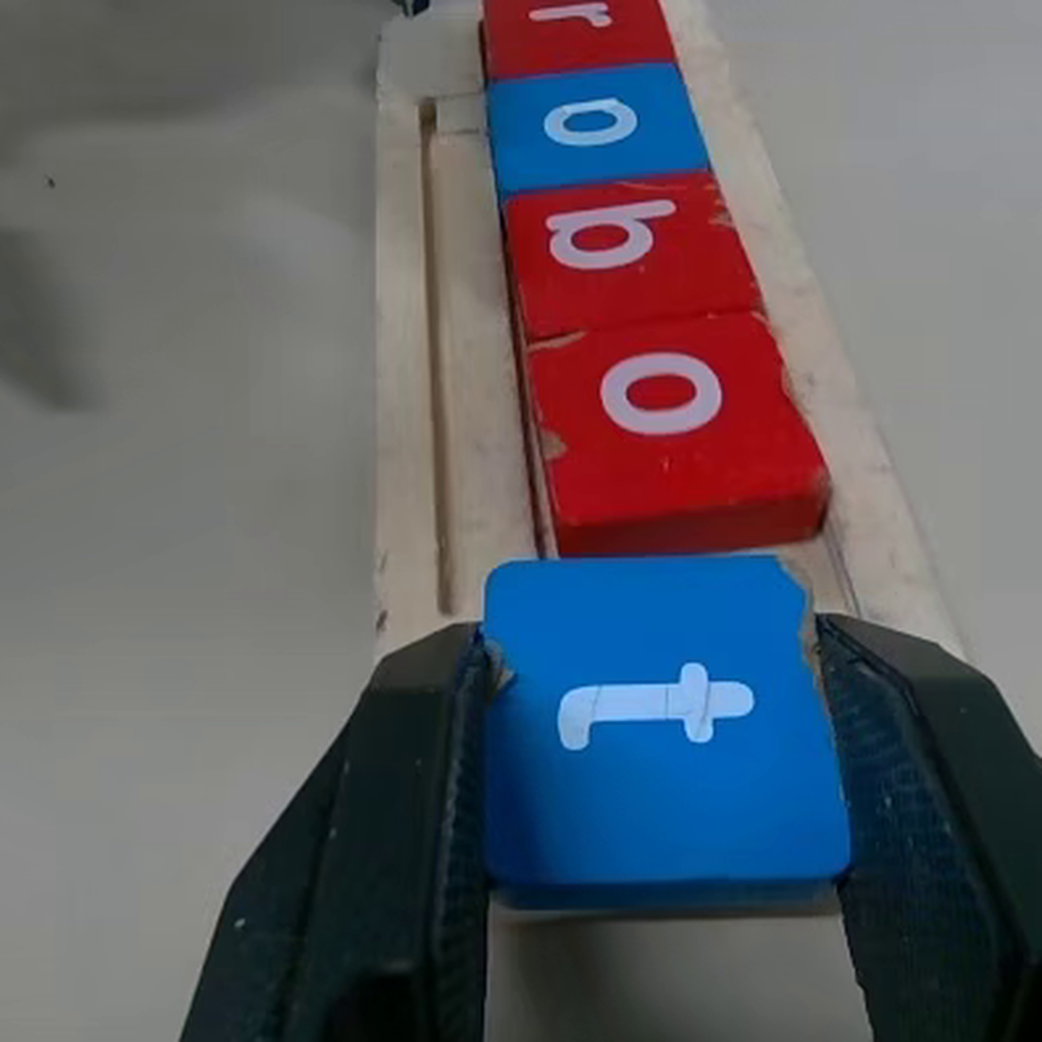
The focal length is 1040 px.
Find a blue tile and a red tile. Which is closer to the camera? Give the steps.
Blue tile: at (598, 124), depth ≈ 15.1 cm
Red tile: at (674, 440), depth ≈ 11.3 cm
Comparison: 11.3 < 15.1
Answer: red tile
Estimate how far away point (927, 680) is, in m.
0.080
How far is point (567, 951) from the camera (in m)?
0.096
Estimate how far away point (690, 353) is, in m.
0.120
